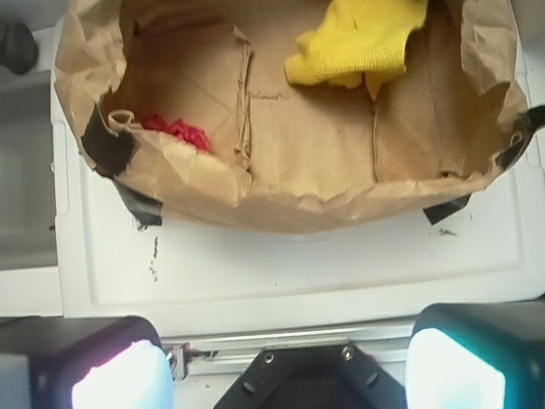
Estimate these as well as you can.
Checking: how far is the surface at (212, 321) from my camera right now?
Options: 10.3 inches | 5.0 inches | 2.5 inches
10.3 inches
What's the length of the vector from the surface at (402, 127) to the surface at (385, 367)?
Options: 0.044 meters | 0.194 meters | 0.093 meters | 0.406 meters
0.194 meters
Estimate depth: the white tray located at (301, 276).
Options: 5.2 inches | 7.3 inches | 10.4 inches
10.4 inches
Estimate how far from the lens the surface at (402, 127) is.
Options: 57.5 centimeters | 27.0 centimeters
27.0 centimeters
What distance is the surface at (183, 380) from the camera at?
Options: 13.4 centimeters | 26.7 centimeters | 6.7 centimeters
26.7 centimeters
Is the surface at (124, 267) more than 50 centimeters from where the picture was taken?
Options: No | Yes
No
